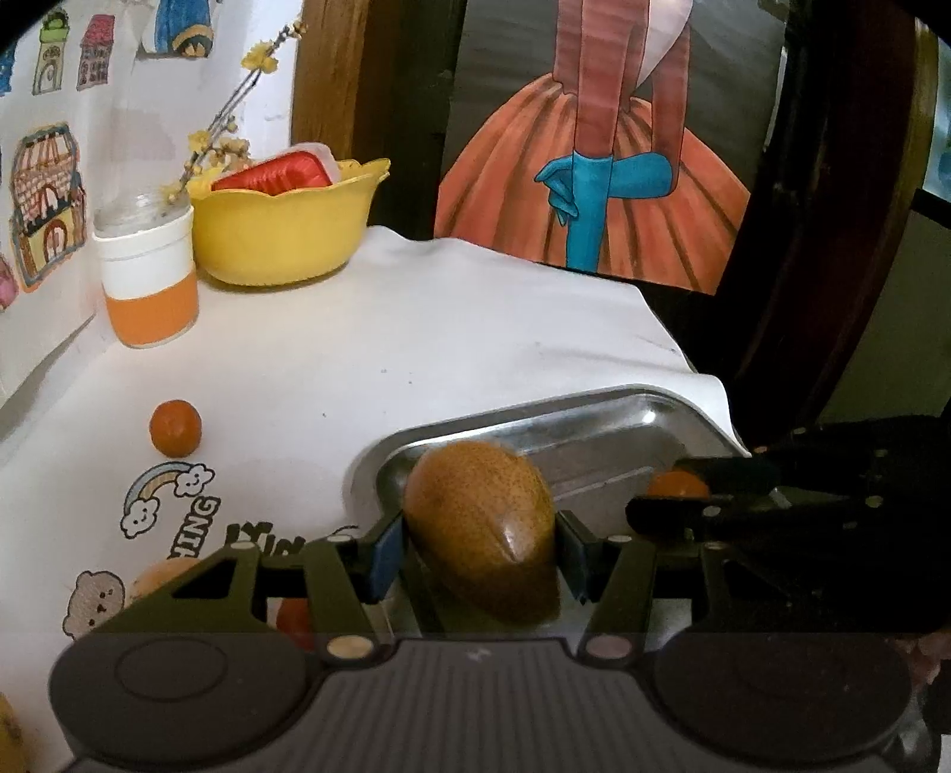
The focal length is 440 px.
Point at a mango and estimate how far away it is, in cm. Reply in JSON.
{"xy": [482, 527], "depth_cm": 12.4}
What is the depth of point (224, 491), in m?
0.18
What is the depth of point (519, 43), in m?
0.51
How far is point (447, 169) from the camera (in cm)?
64.9
